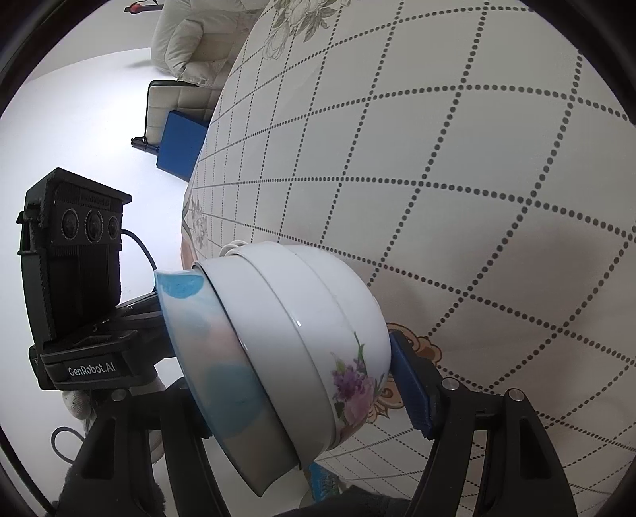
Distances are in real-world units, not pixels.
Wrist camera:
The estimated distance from pixel [419, 130] to pixel [335, 465] is 0.452 m.
The depth at pixel [282, 254] is 0.100 m.
The distance from the camera to pixel [419, 130] is 0.110 m.
Pixel [215, 307] appears at a camera distance of 0.074 m.
The depth at pixel [272, 248] is 0.103 m.
From the lens, pixel [235, 68] is about 0.237 m away.
In camera coordinates, pixel [335, 465] has a depth of 0.315 m.
The depth of pixel [305, 255] is 0.106 m.
